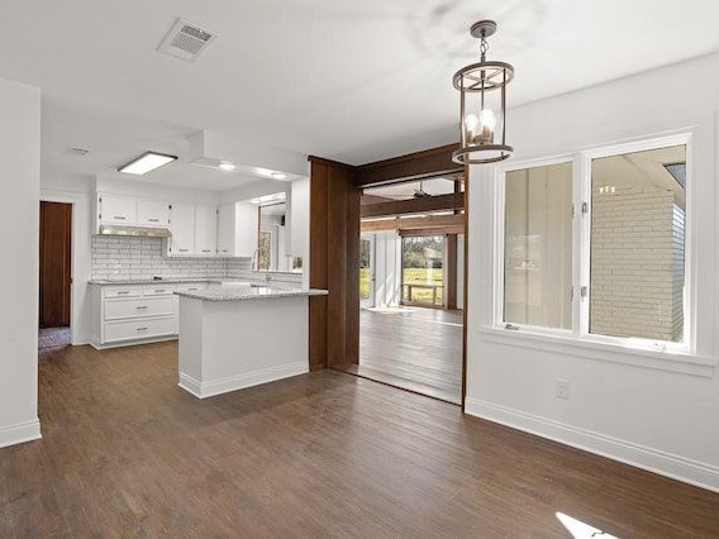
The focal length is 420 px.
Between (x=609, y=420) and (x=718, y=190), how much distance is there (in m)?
1.56

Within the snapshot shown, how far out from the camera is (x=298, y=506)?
2.18m

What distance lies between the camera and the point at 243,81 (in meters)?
2.83

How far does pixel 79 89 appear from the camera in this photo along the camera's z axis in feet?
9.72

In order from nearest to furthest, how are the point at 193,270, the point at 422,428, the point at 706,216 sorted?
1. the point at 706,216
2. the point at 422,428
3. the point at 193,270

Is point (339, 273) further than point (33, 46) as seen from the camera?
Yes

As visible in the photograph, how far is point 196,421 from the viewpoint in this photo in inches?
130

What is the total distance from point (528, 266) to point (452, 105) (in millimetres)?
1391

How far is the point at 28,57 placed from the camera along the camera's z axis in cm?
250

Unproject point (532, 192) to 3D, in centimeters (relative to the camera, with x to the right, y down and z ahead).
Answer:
(137, -61, 327)

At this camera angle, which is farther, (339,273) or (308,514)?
(339,273)

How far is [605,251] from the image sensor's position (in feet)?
9.52

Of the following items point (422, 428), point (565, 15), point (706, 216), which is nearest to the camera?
point (565, 15)

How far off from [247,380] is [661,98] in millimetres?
4093

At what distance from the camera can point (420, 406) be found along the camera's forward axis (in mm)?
3690

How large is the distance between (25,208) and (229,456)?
2.21 metres

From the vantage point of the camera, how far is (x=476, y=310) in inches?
136

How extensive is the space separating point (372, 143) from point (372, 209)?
4.63 metres

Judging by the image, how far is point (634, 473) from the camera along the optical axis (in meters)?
2.53

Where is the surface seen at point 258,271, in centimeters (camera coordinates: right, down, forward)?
(-156, 3, 645)

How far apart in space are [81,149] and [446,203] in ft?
18.1

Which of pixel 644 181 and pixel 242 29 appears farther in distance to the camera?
pixel 644 181

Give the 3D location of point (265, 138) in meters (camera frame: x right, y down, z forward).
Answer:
(-0.94, -1.30, 4.13)
